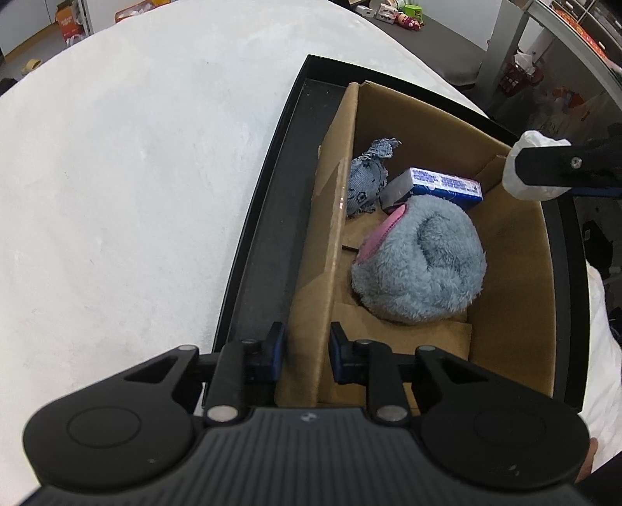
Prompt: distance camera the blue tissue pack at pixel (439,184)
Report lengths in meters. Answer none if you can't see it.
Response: 0.191

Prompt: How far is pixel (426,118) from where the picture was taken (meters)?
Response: 0.170

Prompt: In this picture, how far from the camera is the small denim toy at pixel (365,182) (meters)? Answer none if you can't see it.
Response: 0.196

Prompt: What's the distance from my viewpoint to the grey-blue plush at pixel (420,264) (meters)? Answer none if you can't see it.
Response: 0.162

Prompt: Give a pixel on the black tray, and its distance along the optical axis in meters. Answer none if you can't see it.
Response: (264,252), 0.213 metres

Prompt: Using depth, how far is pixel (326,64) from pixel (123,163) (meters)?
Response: 0.241

